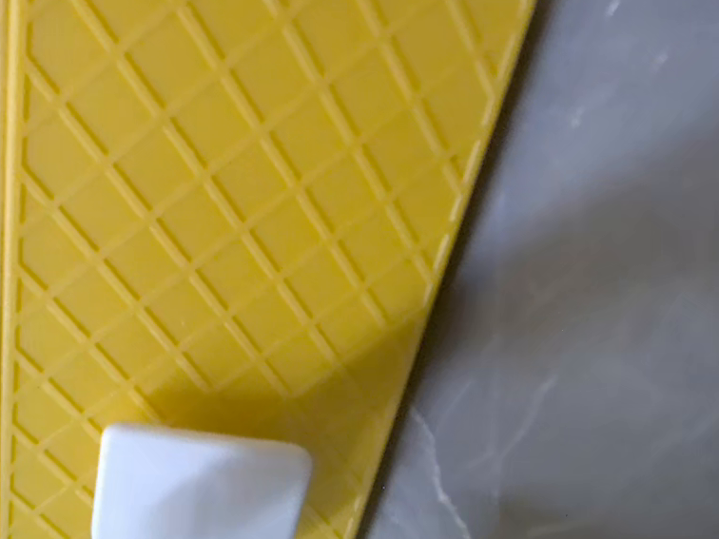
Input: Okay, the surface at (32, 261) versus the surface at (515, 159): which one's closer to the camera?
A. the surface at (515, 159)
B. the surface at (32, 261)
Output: B
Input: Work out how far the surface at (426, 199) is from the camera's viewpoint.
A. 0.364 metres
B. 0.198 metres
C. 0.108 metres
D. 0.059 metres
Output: C
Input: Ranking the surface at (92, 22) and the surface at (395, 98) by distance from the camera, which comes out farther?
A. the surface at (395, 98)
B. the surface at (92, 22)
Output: A
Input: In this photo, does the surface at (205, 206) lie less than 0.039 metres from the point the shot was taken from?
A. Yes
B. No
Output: B
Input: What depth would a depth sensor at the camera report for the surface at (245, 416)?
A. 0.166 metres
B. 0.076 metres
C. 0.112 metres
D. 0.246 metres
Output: C
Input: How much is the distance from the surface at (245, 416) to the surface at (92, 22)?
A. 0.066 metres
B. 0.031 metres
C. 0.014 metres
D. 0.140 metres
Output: A
